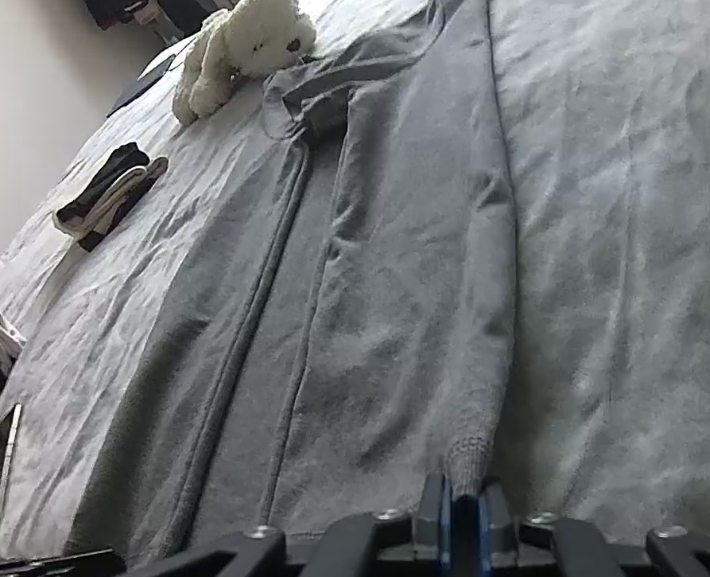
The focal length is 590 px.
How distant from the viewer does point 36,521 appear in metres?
0.36

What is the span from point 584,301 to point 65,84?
2.63 meters

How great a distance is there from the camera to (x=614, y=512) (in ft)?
0.49

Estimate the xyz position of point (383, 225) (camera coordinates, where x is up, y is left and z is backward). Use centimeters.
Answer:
(3.4, -1.5, -32.4)

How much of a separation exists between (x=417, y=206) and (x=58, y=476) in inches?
12.39

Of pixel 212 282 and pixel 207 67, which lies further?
pixel 207 67

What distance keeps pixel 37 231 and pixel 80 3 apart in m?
1.83

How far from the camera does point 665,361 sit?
0.17 metres

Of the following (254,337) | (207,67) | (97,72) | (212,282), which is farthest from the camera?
(97,72)

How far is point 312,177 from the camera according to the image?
1.413 ft

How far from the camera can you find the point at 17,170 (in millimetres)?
1999

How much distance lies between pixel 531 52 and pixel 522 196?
0.18m

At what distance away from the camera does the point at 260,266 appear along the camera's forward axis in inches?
14.81

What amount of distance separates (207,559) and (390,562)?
1.21 inches

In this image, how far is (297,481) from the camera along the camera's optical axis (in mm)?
231

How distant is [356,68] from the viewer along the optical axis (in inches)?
19.59

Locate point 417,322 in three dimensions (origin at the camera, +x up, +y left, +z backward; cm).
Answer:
(-1.5, -2.7, -25.3)

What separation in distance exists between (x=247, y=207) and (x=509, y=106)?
21.6 cm

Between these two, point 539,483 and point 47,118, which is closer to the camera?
point 539,483

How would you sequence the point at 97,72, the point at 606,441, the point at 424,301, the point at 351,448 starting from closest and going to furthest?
1. the point at 606,441
2. the point at 351,448
3. the point at 424,301
4. the point at 97,72

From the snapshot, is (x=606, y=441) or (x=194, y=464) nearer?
(x=606, y=441)

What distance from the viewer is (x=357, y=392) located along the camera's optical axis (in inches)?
9.62

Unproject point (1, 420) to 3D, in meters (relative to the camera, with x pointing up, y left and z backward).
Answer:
(-0.127, 0.388, -0.543)
